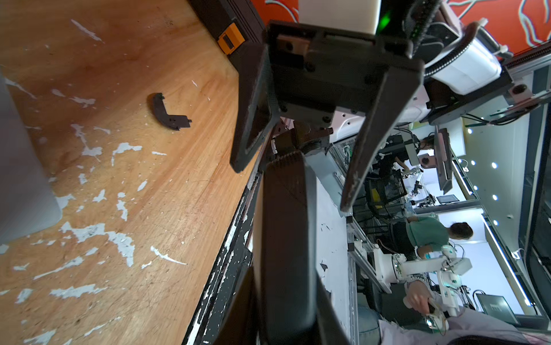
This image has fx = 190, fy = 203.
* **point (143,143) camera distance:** 0.253 meters
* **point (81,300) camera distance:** 0.175 meters
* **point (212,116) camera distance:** 0.362 meters
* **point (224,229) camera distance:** 0.316 meters
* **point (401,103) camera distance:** 0.109 meters
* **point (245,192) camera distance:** 0.380 meters
